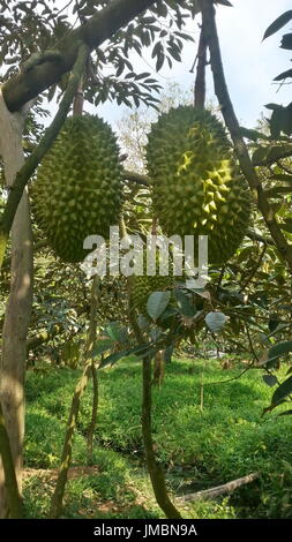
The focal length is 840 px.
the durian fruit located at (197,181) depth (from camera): 4.9 feet
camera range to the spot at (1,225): 3.9 feet
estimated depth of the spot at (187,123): 5.1 feet
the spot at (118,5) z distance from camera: 4.9 feet
